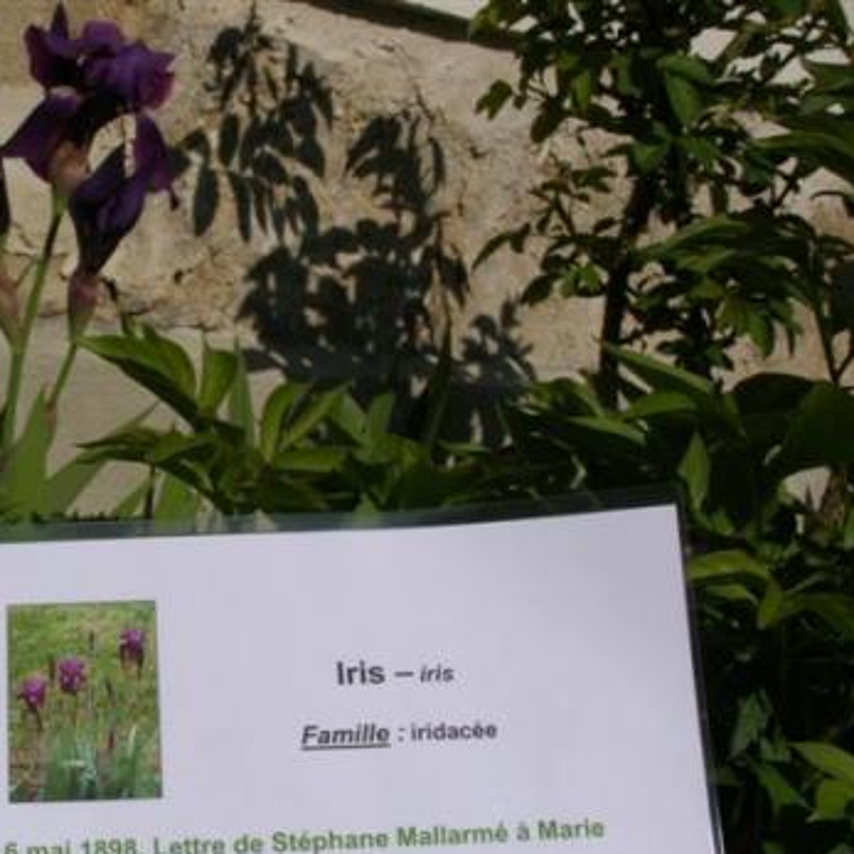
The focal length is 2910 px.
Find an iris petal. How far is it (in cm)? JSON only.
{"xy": [43, 131], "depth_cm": 134.3}
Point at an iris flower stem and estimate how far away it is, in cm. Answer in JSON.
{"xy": [25, 335], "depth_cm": 135.1}
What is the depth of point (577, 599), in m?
1.016
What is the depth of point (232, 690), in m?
1.012
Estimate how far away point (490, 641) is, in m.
1.013
